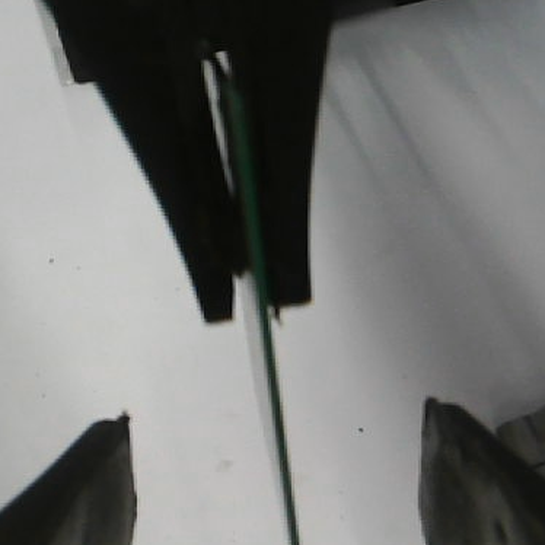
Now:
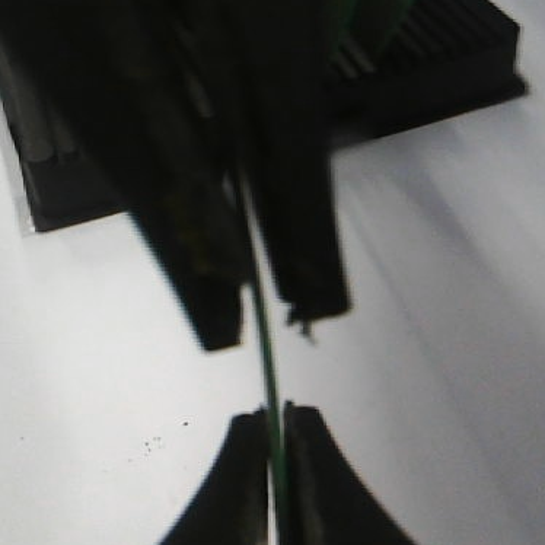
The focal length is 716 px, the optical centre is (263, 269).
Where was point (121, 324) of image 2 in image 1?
hidden
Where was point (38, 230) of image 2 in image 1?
[77, 80]
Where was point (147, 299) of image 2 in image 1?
hidden
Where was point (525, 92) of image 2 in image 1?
out of view
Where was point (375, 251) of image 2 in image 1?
[396, 113]
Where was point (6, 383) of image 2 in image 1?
[59, 220]
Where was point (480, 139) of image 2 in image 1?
[494, 12]
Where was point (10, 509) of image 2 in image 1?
[73, 326]
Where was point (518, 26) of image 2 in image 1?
out of view
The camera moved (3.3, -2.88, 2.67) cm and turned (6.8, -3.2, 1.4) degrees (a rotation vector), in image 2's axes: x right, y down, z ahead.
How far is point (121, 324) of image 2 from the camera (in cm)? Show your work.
In image 1: hidden, so can't triangulate
Depth ≈ 31.1 cm
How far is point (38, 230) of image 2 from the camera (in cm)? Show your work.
In image 1: (77, 80)
Lens distortion: small
With the camera's turn undone = (77, 80) rotated by (-6.8, 3.2, -1.4) degrees = (120, 174)
Disparity in x = 120 − 38 = 82 px
Pixels from centre = 120 − 263 = -143 px
Depth = (focal length × move right − pixels from centre × move ahead) ÷ disparity = (716 × 3.3 − (-143) × 2.67) ÷ 82 = (2362.8 − (-381.81)) ÷ 82 = 2744.61 ÷ 82 = 33.5 cm
